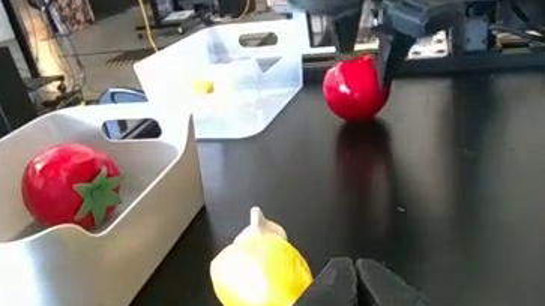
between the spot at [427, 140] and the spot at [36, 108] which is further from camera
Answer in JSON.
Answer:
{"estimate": "spot at [36, 108]"}
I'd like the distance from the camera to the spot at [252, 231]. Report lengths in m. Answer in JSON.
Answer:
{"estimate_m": 0.304}
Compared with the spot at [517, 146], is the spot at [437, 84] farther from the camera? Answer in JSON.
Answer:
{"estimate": true}
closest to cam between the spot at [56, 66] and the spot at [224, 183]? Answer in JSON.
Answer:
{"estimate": "spot at [224, 183]"}
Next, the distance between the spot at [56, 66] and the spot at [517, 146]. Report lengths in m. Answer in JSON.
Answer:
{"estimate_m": 4.130}
